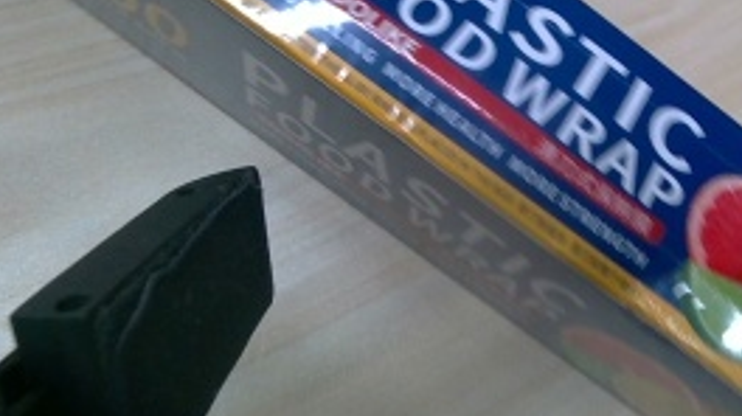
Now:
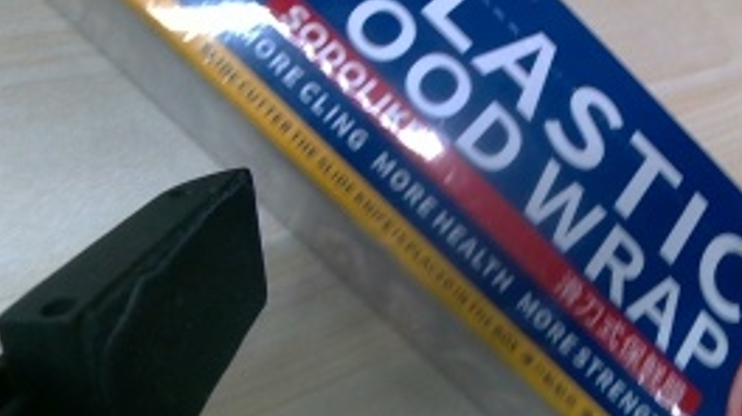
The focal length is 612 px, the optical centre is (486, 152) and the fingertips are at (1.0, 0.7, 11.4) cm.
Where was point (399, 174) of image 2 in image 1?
[404, 78]
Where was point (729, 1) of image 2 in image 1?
out of view
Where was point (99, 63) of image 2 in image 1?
[144, 63]
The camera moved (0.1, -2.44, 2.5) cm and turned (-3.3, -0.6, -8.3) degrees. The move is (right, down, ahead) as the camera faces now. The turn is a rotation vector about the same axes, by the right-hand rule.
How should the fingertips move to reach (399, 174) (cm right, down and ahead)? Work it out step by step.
Same point in image 1: (404, 78)
Lens distortion: small
With the camera's turn undone = (404, 78) rotated by (3.3, 0.6, 8.3) degrees = (424, 31)
Disparity in y = 31 − 174 = -143 px
Pixels from centre = 31 − 152 = -121 px
Depth = (focal length × move down − pixels from centre × move ahead) ÷ disparity = (612 × (-2.44) − (-121) × 2.5) ÷ (-143) = (-1493.28 − (-302.5)) ÷ (-143) = -1190.78 ÷ (-143) = 8.3 cm
Right of the camera = (x − centre x) × depth ÷ focal length = (399 − 486) × 8.3 ÷ 612 = -1.2 cm
Down from the camera = (y − centre y) × depth ÷ focal length = (174 − 152) × 8.3 ÷ 612 = 0.3 cm
Offset = (right, down, depth) − fingertips = (-1.2, 0.3, 8.3) − (1.0, 0.7, 11.4) = (-2.2, -0.4, -3.1) cm
Is that point where the fingertips would close? maybe
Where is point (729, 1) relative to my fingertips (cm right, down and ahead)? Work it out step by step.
Same point in image 1: out of view, so can't triangulate
Estimated depth ≈ 18.5 cm
Right of the camera = (x − centre x) × depth ÷ focal length = (729 − 486) × 18.5 ÷ 612 = 7.3 cm
Down from the camera = (y − centre y) × depth ÷ focal length = (1 − 152) × 18.5 ÷ 612 = -4.6 cm
Offset = (right, down, depth) − fingertips = (7.3, -4.6, 18.5) − (1.0, 0.7, 11.4) = (6.3, -5.3, 7.1) cm
Is that point where the fingertips would close? no
